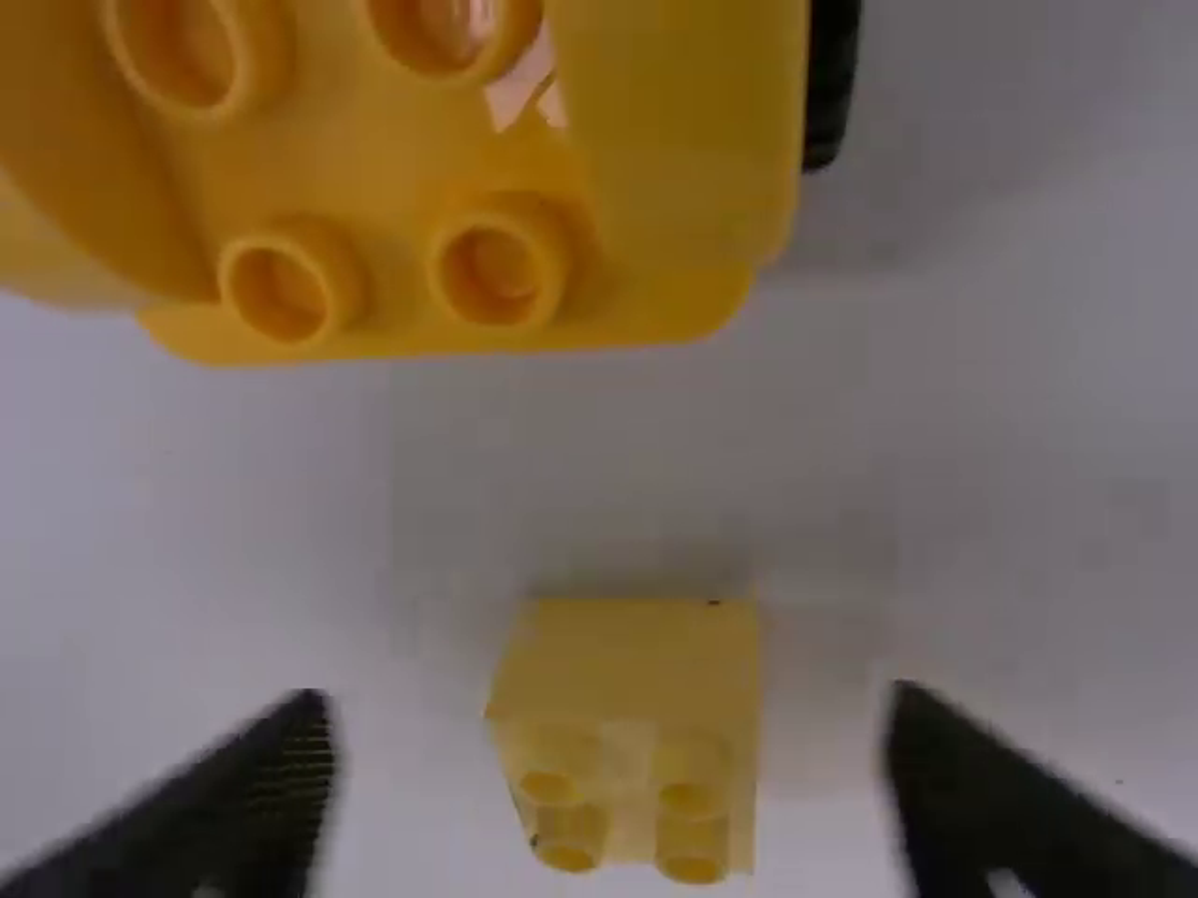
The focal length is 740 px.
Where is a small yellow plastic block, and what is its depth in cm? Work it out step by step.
Pixel: (626, 702)
Endpoints: (492, 736), (758, 744)
Size in the image = √((758 - 492)² + (744 - 736)²) = 266 px
Real size ≈ 2.9 cm
Distance = focal length × real size / size in the image = 740 × 2.9 / 266 = 8.1 cm
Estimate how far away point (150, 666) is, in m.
0.125
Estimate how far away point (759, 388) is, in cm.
7.5
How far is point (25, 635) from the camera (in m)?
0.124
